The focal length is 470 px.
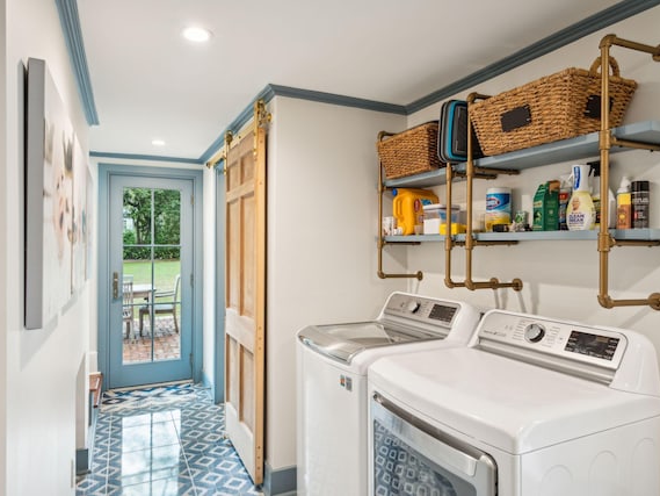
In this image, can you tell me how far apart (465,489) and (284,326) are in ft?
4.79

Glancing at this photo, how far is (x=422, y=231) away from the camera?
2550mm

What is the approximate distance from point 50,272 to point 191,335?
3582mm

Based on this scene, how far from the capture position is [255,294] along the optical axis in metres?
2.62

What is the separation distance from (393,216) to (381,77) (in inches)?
30.5

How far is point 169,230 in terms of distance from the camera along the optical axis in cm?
455

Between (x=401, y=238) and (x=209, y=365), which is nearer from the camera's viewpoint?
(x=401, y=238)

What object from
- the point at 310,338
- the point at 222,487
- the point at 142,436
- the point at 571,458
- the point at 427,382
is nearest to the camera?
the point at 571,458

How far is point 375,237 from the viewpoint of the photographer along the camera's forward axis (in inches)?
110

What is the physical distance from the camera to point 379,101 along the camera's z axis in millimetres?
2748

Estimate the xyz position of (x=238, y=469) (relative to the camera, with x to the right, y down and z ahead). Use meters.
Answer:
(-0.57, 1.37, 2.87)

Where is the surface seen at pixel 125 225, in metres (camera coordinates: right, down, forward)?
(-1.95, -0.21, 4.40)

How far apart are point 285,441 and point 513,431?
1719 mm

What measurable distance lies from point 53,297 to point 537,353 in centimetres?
160

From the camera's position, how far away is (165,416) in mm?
3723

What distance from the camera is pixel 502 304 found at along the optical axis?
2194 mm

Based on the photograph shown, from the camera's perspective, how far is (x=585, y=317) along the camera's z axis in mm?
1819

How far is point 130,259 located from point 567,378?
3.95 meters

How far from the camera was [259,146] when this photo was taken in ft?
8.43

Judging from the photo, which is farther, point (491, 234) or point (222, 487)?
point (222, 487)

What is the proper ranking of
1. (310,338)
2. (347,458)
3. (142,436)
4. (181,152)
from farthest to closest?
(181,152) → (142,436) → (310,338) → (347,458)

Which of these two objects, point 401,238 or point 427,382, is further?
point 401,238

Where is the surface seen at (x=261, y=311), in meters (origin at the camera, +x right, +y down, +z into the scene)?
(-0.39, 0.36, 2.62)
